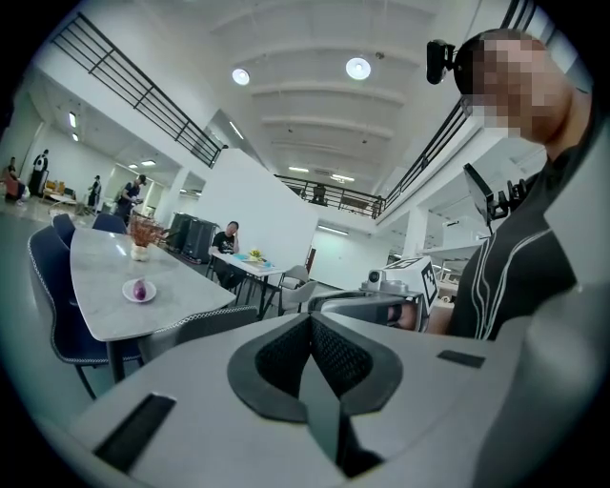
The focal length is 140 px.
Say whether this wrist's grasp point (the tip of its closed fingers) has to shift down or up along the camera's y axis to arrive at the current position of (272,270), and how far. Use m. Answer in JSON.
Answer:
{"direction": "down", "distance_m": 0.283}

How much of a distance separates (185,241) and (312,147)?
6.56m

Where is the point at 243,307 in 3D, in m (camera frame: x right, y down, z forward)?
(-0.220, 0.224, 0.451)

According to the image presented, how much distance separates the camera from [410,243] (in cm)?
212.7

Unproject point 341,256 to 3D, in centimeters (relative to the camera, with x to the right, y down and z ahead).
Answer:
(135.9, 55.5, 556.5)

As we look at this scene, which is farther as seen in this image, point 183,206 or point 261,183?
point 183,206

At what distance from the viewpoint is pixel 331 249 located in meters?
5.67

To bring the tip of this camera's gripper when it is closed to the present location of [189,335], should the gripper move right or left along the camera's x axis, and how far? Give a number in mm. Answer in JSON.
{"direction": "left", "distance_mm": 319}

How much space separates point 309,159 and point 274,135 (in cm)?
223.7

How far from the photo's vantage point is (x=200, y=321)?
0.988 feet

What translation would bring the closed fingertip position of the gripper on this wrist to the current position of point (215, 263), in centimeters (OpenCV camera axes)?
(-142.2, 26.9, 189.5)

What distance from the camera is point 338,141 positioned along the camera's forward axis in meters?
5.50

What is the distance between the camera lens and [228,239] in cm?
221.3

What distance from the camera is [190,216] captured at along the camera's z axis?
309.4cm

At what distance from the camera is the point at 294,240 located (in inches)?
131.98

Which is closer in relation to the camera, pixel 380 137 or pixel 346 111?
pixel 346 111

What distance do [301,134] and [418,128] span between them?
480.1cm

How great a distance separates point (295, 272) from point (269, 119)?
6720 mm

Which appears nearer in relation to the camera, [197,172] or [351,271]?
[197,172]

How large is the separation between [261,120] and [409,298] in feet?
26.36

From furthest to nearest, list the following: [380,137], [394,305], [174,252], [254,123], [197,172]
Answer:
1. [254,123]
2. [380,137]
3. [197,172]
4. [174,252]
5. [394,305]

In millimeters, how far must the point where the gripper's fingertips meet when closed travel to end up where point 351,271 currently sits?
5679

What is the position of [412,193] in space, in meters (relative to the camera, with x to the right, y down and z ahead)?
(1.970, -0.919, 2.280)

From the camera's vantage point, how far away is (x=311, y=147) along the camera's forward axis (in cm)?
628.0

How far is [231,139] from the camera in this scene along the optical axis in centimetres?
526.5

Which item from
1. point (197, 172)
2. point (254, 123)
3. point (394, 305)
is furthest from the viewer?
point (254, 123)

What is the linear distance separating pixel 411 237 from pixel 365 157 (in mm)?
5461
